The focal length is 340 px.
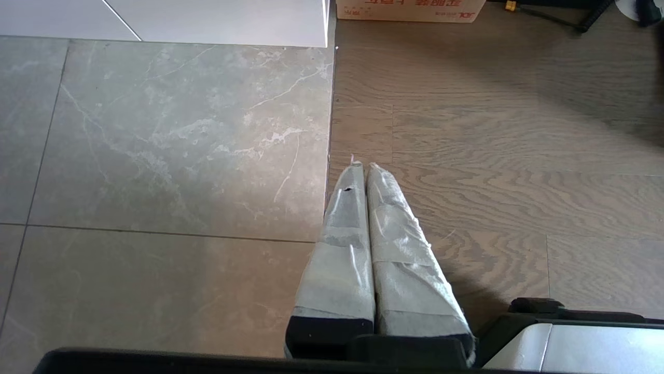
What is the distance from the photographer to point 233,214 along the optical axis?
681 millimetres

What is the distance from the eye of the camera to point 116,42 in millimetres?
771

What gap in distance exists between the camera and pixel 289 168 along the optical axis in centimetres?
70.3

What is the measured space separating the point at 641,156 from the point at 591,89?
17.2 centimetres

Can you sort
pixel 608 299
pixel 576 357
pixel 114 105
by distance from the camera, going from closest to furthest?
pixel 576 357, pixel 608 299, pixel 114 105

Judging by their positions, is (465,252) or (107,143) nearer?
(465,252)

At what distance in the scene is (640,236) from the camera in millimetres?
661

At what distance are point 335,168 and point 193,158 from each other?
302mm

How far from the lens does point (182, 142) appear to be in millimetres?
716

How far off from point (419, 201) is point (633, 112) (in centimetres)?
50.1

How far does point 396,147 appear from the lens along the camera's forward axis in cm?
70.9

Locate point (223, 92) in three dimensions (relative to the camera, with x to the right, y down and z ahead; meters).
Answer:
(-0.244, -0.222, 0.741)

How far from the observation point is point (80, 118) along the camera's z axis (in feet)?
2.413

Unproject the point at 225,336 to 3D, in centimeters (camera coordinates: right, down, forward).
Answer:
(-20.2, 27.1, 62.9)

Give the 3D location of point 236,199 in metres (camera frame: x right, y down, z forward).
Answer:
(-0.198, 0.015, 0.687)

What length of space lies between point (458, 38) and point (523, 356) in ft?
2.137

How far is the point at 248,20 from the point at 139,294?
0.555 m

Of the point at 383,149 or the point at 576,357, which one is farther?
the point at 383,149

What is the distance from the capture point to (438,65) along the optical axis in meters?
0.742

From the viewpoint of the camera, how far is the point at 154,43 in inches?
30.18

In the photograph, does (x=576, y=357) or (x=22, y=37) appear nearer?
(x=576, y=357)

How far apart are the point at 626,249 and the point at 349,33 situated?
729 millimetres

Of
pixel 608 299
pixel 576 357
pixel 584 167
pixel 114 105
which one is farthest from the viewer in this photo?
pixel 114 105
